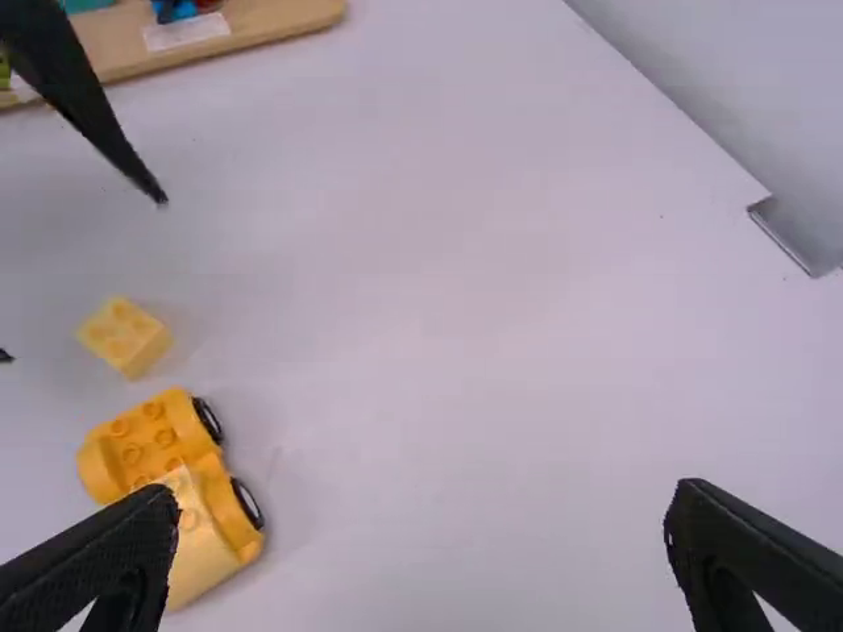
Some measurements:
fingers to the yellow block at (121, 335) how far
Use meters. Answer in JSON.
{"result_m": 0.242}
